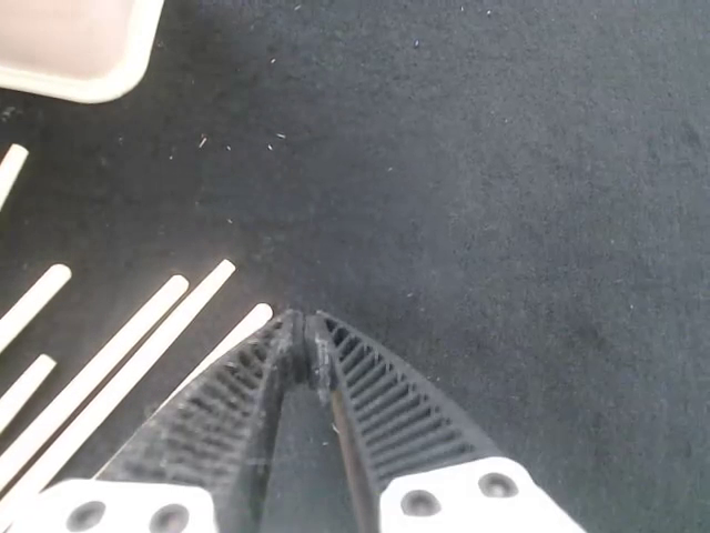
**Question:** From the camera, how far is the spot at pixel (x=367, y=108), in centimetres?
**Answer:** Roughly 18.3 cm from the viewpoint.

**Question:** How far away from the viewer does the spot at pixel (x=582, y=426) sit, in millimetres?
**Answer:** Maybe 162 mm.

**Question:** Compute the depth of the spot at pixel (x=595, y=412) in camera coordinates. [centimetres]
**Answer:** Roughly 16.4 cm.

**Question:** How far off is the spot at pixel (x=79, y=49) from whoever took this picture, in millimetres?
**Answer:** Looks like 168 mm.

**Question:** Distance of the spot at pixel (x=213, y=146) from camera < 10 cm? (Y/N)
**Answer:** N

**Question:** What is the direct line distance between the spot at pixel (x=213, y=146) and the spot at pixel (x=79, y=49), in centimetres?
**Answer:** It comes to 5.4 cm.

